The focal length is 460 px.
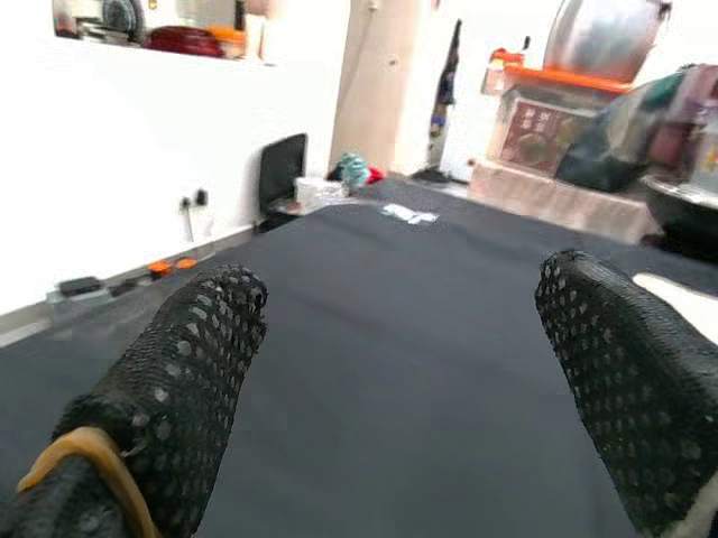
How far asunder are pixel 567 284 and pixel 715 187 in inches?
38.71

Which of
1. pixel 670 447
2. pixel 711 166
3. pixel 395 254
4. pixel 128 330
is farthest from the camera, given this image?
pixel 711 166

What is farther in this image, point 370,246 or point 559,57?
point 559,57

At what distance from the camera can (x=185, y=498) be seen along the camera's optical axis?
6.3 centimetres

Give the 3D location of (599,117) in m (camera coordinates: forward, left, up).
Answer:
(1.097, -0.581, 0.357)

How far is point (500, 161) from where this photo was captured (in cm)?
122.5

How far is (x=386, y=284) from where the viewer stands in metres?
0.473

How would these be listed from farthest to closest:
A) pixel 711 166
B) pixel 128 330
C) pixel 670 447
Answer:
pixel 711 166 → pixel 128 330 → pixel 670 447

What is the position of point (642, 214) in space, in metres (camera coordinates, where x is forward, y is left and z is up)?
(1.069, -0.668, 0.115)

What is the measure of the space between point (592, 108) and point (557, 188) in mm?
212

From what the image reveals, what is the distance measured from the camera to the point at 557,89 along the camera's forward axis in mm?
1129

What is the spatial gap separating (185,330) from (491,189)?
122.6 cm

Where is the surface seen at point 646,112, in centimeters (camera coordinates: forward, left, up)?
(108.3, -68.8, 36.4)

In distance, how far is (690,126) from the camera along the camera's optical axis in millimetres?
1084

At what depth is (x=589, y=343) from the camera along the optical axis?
78 mm

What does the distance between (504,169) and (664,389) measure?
1212mm

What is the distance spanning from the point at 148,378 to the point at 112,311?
30.2 centimetres

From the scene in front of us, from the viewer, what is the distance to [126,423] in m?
0.057

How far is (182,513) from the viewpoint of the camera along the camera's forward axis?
62mm

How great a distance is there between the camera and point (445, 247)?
1.983 feet

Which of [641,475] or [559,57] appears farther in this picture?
[559,57]

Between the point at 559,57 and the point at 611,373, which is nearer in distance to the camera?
the point at 611,373

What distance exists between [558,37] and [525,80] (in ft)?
0.426
